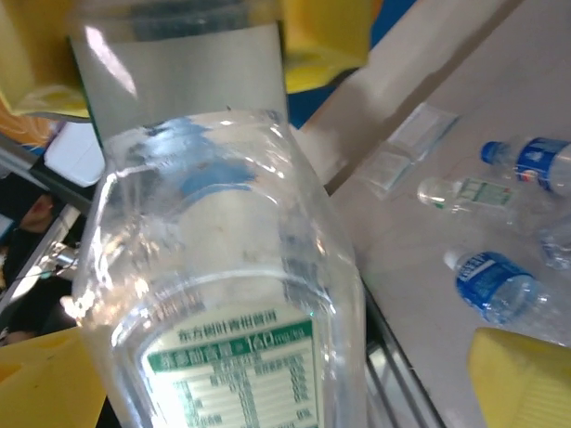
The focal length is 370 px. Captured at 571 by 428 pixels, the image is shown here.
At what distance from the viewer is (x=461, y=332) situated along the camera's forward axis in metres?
0.41

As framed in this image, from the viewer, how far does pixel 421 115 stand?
67.3 cm

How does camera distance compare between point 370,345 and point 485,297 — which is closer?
point 485,297

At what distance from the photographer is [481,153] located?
48.3cm

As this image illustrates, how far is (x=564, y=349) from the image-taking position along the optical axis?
0.08 m

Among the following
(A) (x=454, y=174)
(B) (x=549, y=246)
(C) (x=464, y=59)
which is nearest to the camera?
(B) (x=549, y=246)

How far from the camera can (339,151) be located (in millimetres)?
793

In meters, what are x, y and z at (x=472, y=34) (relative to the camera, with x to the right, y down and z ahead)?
(0.369, -0.355, 0.714)

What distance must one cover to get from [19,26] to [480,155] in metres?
0.58

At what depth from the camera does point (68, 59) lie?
0.06 meters

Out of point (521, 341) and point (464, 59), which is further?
point (464, 59)

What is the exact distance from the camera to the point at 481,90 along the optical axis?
23.61 inches

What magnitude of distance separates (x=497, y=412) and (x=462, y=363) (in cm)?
36.4

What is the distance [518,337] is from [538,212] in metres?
0.36

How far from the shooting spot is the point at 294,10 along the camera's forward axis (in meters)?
0.07

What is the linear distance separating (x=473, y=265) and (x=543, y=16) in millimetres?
482

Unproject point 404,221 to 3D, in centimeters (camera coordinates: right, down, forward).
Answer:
(18.7, 1.2, 57.4)

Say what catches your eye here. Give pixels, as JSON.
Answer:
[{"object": "bottle", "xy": [224, 270]}]
